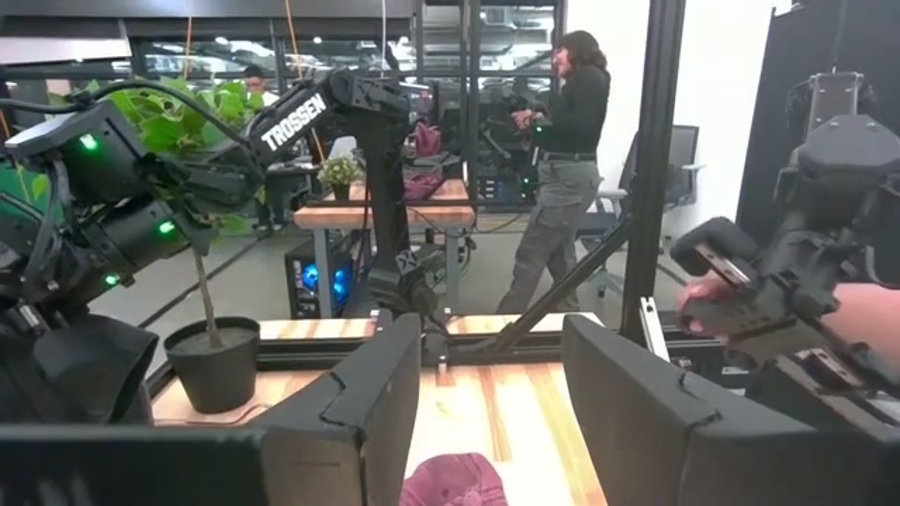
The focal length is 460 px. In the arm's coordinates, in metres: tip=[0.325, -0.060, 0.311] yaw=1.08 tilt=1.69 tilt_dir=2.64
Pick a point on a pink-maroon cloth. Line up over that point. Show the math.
Pink-maroon cloth: at (454, 479)
Spot straight below the gripper: below the image
Error right in the image: about -0.020 m
Error up in the image: about 0.263 m
Image right, in the arm's axes = (cos(yaw), sin(yaw)) = (cos(1.08), sin(1.08)) = (0.471, 0.882)
Image up, in the arm's axes = (-sin(yaw), cos(yaw)) = (-0.882, 0.471)
Move = error right * image right + error up * image up = -0.020 * (0.471, 0.882) + 0.263 * (-0.882, 0.471) = (-0.241, 0.106) m
New position = tip + move = (0.325, -0.060) + (-0.241, 0.106) = (0.084, 0.046) m
Length of the move = sqrt((-0.241)^2 + 0.106^2) = 0.263 m
Lined up before moving (within 0.02 m)? 0.263 >= 0.02, so no
